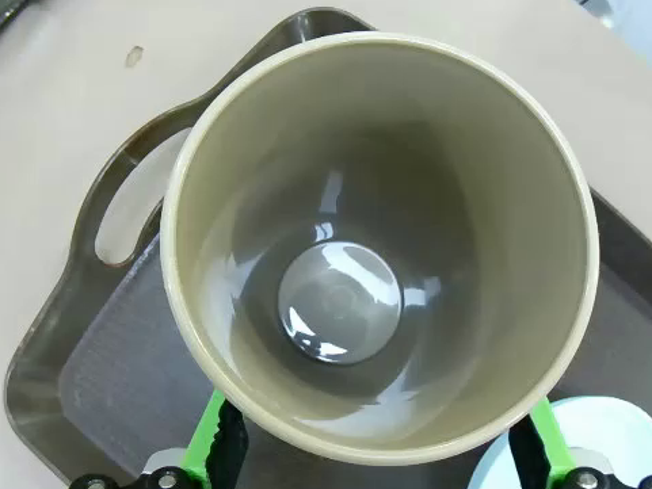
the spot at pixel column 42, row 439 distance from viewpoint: 21 cm
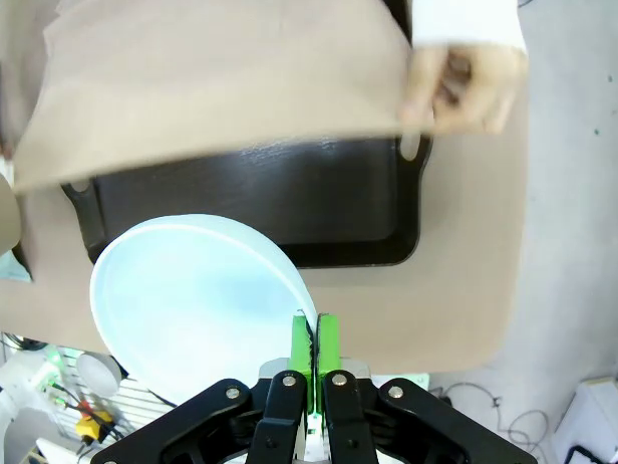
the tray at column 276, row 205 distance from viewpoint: 38 cm
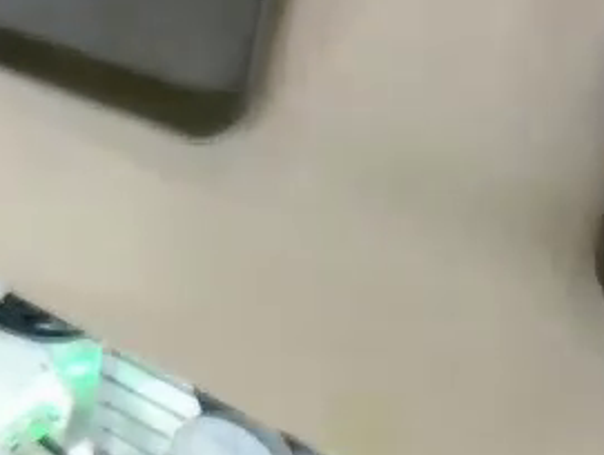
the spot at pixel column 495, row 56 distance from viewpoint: 35 cm
